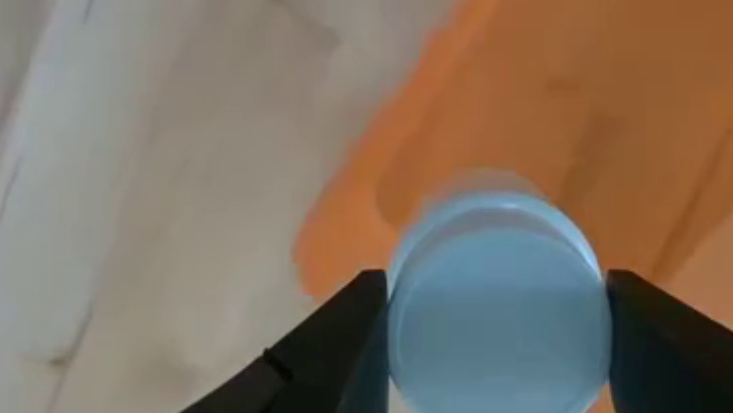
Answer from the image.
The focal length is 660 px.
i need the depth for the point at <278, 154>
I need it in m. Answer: 0.232
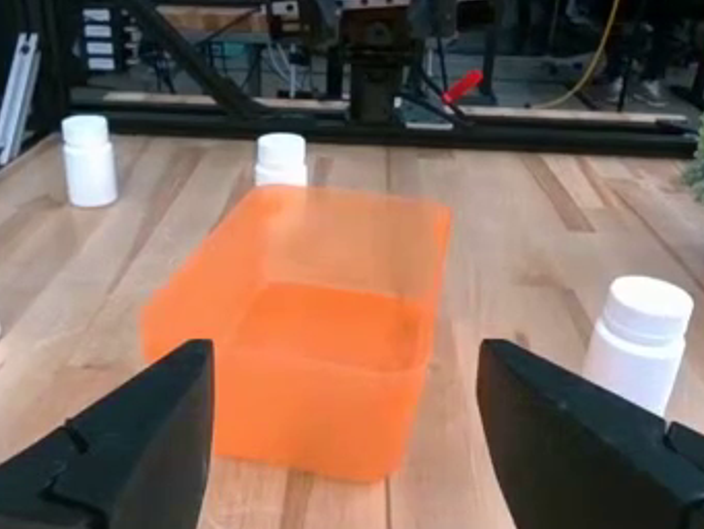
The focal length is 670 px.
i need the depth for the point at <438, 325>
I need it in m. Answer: 0.424
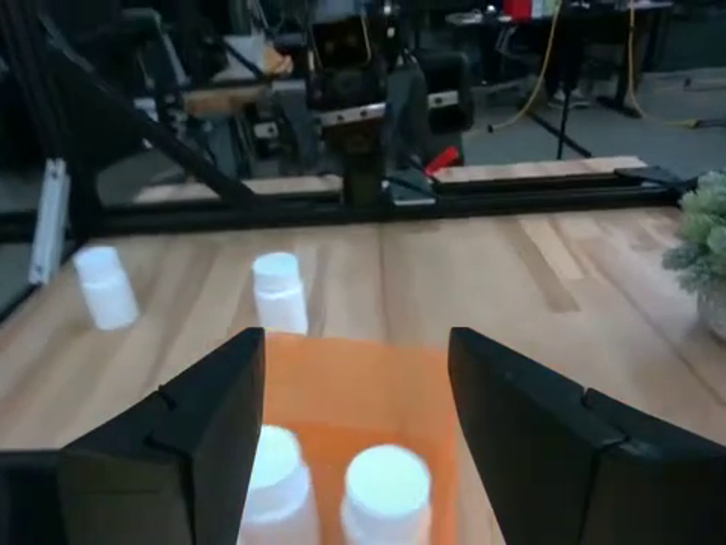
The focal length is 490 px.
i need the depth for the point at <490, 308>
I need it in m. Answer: 0.446
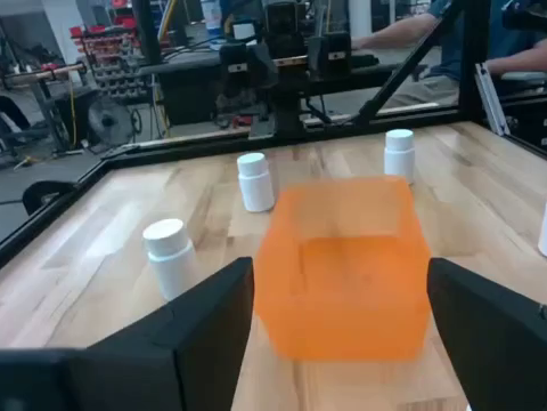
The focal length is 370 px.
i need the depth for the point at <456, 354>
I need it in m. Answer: 0.085
